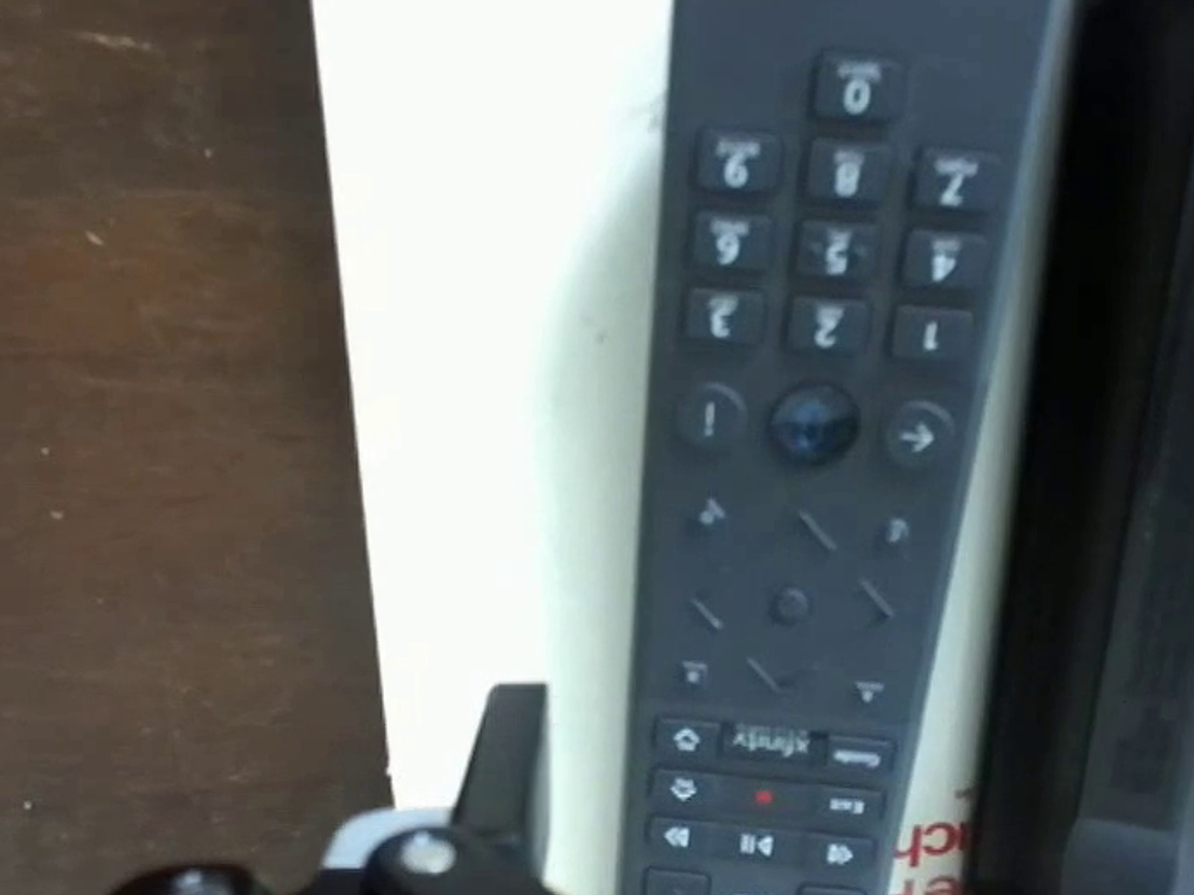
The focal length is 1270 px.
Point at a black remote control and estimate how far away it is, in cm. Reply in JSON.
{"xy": [863, 78], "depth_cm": 15.1}
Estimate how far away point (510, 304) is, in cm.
18.4
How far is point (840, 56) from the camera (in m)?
0.150
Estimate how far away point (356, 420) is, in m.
0.189
